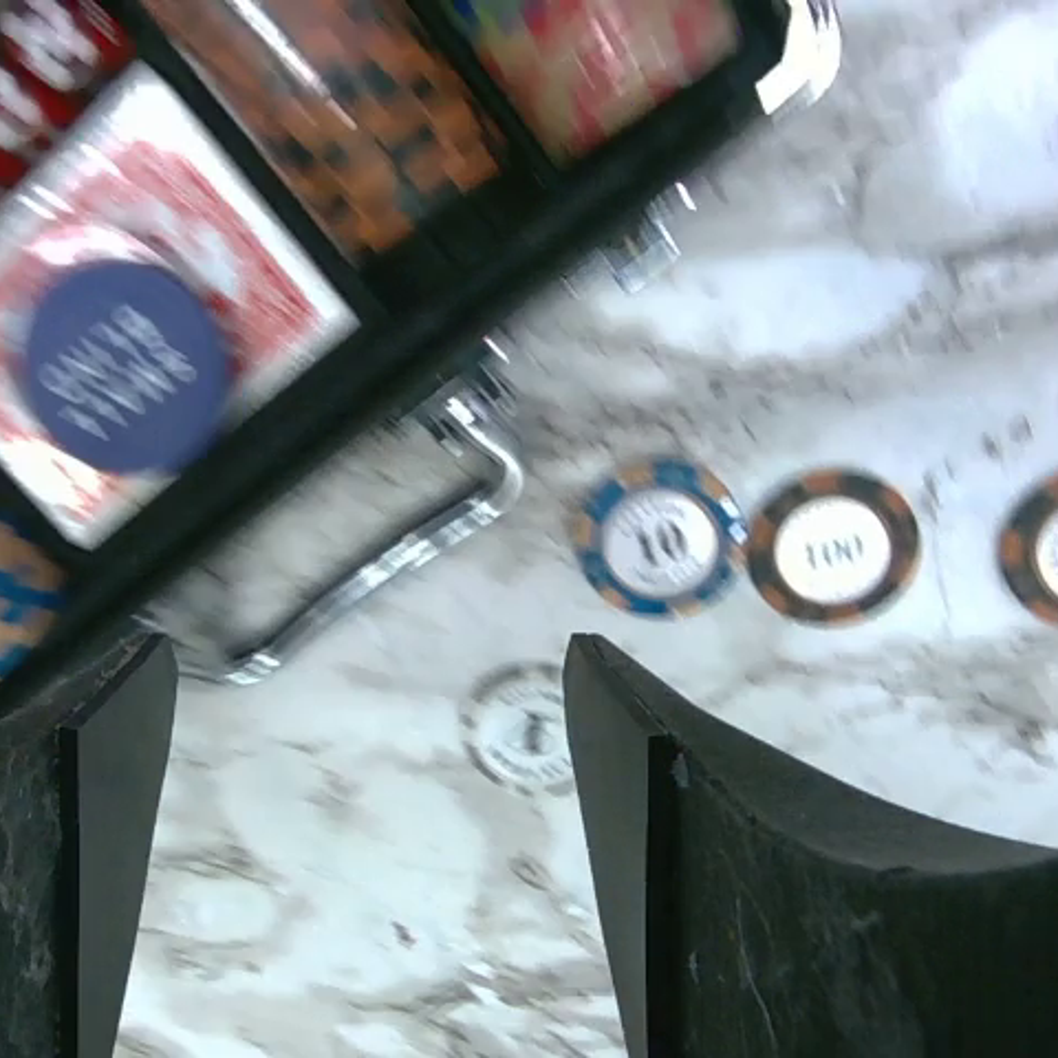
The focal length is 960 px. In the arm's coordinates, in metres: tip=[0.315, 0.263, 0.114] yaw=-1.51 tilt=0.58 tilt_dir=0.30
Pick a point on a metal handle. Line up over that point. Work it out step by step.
Metal handle: pixel (461, 417)
Where the gripper would land: (445, 495)
Gap right in the picture ≈ 0.007 m
Gap up in the picture ≈ 0.025 m
Picture right, in the arm's axes = (cos(yaw), sin(yaw)) = (cos(-1.51), sin(-1.51)) = (0.061, -0.998)
Picture up, in the arm's axes = (-sin(yaw), cos(yaw)) = (0.998, 0.061)
Move = gap right × picture right + gap up × picture up = 0.007 × (0.061, -0.998) + 0.025 × (0.998, 0.061) = (0.025, -0.005) m
Target = tip + move = (0.315, 0.263) + (0.025, -0.005) = (0.340, 0.258) m
Length of the move = √(0.025² + (-0.005)²) = 0.025 m
Lined up to begin with (within 0.02 m)? 0.025 ≥ 0.02, so no
